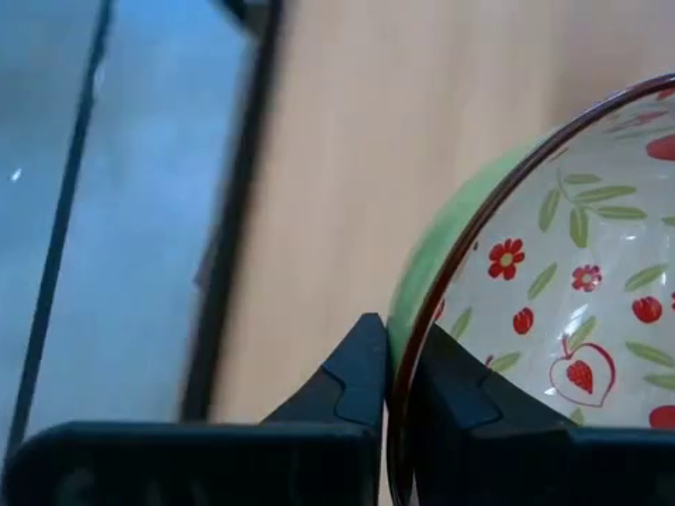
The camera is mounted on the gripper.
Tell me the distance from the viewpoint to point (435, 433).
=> 70 millimeters
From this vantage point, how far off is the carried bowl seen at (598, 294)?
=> 135 millimeters
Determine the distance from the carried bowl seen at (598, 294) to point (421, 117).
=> 214 millimeters
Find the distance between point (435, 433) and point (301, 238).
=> 280 millimeters
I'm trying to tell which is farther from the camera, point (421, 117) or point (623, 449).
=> Point (421, 117)
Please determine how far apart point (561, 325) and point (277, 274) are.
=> 244 millimeters
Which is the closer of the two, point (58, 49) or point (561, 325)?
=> Point (561, 325)
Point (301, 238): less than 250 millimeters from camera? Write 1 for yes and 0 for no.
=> 0
